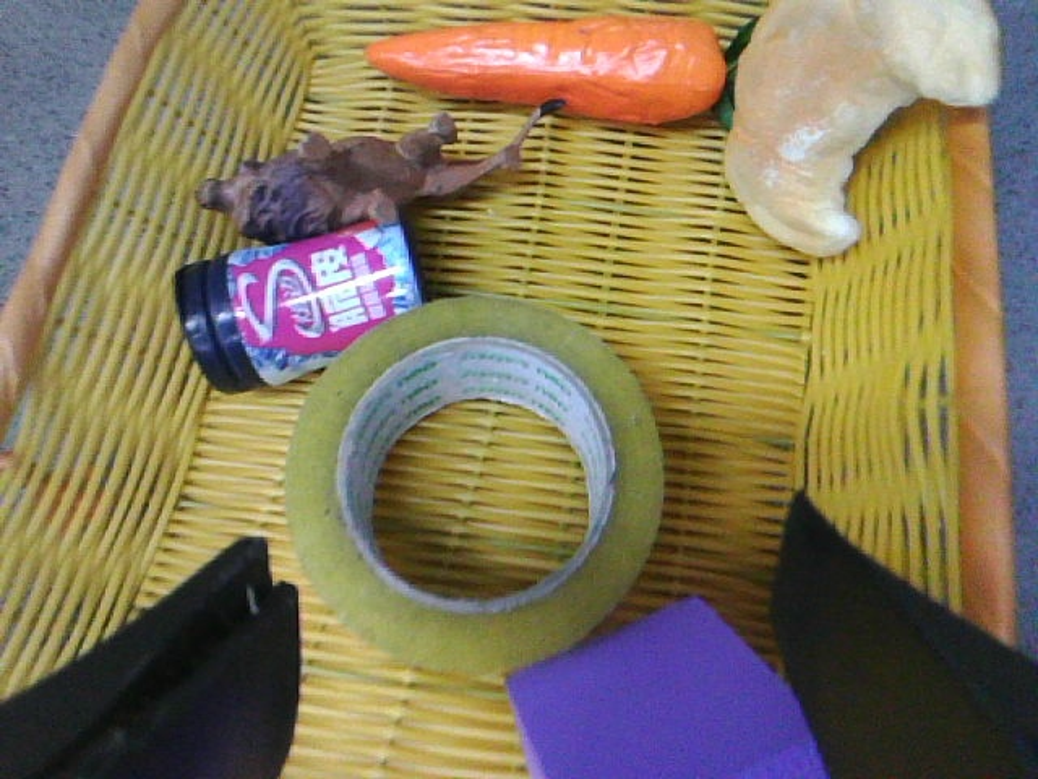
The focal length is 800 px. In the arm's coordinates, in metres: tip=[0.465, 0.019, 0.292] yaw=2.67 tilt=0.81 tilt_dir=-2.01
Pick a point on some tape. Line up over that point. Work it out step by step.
Tape: pixel (476, 482)
Where the gripper would land: (547, 661)
Offset right in the image ≈ -0.025 m
Offset up in the image ≈ 0.066 m
Image right, in the arm's axes = (cos(yaw), sin(yaw)) = (cos(2.67), sin(2.67)) = (-0.891, 0.454)
Image up, in the arm's axes = (-sin(yaw), cos(yaw)) = (-0.454, -0.891)
Move = offset right * image right + offset up * image up = -0.025 * (-0.891, 0.454) + 0.066 * (-0.454, -0.891) = (-0.008, -0.070) m
Target = tip + move = (0.465, 0.019) + (-0.008, -0.070) = (0.457, -0.051) m
Distance to move = sqrt((-0.008)^2 + (-0.070)^2) = 0.070 m
Lined up before moving (within 0.02 m)? 0.070 >= 0.02, so no
